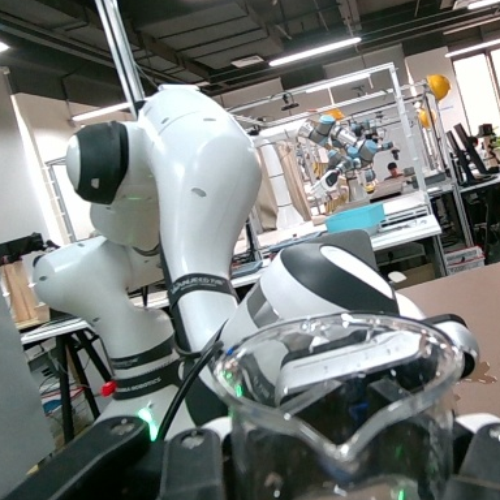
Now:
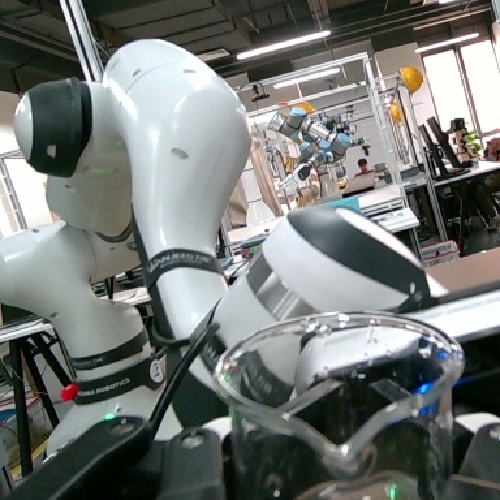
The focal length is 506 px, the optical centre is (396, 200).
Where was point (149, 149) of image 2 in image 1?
[174, 187]
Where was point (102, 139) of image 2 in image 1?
[137, 172]
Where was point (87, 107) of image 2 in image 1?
[125, 146]
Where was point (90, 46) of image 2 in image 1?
[130, 67]
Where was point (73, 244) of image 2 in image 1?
[113, 257]
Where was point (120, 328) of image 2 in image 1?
[153, 332]
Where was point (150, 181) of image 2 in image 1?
[174, 216]
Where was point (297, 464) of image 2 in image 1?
on the gripper
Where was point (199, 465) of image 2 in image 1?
on the gripper
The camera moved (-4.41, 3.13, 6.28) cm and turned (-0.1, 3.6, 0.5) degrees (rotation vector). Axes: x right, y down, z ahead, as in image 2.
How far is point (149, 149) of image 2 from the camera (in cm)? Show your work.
Same point in image 1: (174, 187)
Lens distortion: small
With the camera's turn undone = (174, 187) rotated by (0.1, -3.6, -0.5) degrees = (135, 188)
Disparity in y = 188 - 149 = 39 px
Pixels from centre = 188 - 200 = -12 px
Depth = (focal length * move down - pixels from centre * move ahead) / disparity = (506 * 3.13 - (-12) * 6.28) / 39 = (1583.78 - (-75.36)) / 39 = 1659.14 / 39 = 42.5 cm
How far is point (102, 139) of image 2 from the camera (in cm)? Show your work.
Same point in image 1: (137, 172)
Lens distortion: small
With the camera's turn undone = (137, 172) rotated by (0.1, -3.6, -0.5) degrees = (95, 173)
Disparity in y = 173 - 139 = 34 px
Pixels from centre = 173 - 200 = -27 px
Depth = (focal length * move down - pixels from centre * move ahead) / disparity = (506 * 3.13 - (-27) * 6.28) / 34 = (1583.78 - (-169.56)) / 34 = 1753.34 / 34 = 51.6 cm
